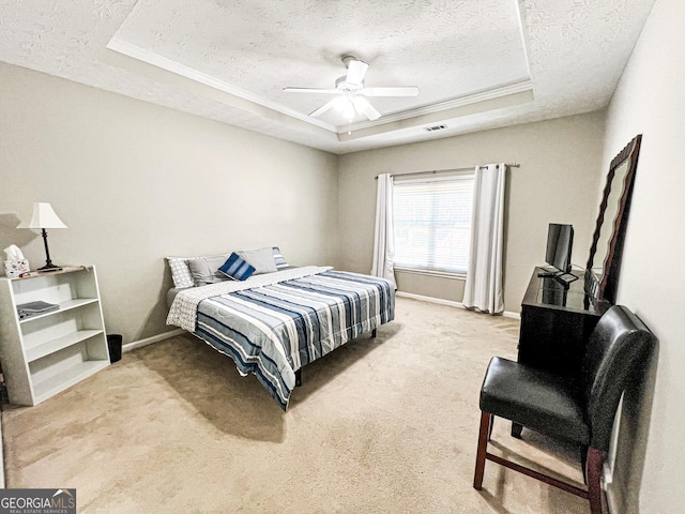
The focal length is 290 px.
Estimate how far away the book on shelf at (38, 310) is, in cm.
218.8
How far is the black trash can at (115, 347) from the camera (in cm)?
274.0
